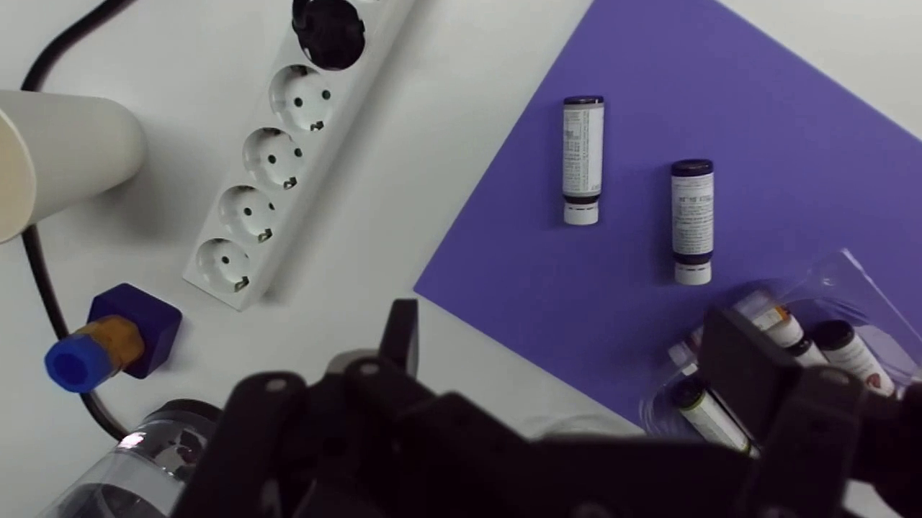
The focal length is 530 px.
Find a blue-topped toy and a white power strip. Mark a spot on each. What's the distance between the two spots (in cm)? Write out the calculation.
Blue-topped toy: pixel (126, 337), depth ≈ 38.1 cm
White power strip: pixel (312, 99), depth ≈ 32.9 cm
Offset across the image ≈ 21.5 cm
Depth offset = 38.1 − 32.9 = 5.2 cm
Total distance = √(offset across the image² + depth offset²) = √(21.5² + 5.2²) = 22.1 cm
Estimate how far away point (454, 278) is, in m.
0.382
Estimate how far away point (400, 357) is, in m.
0.126
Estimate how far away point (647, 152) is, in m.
0.338
